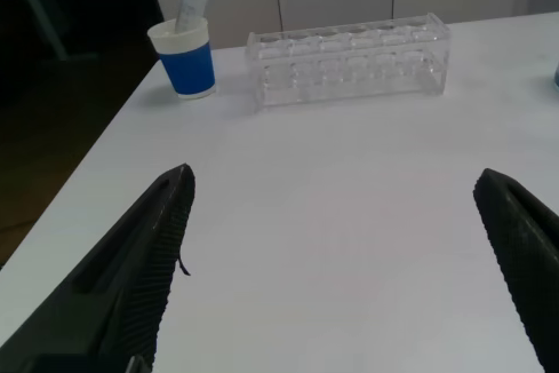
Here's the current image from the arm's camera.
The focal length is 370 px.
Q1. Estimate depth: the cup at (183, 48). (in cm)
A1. Approximately 46.7 cm.

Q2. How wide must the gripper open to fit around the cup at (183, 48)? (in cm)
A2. 6.2 cm, roughly.

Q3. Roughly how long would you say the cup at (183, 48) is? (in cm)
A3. Roughly 8.7 cm.

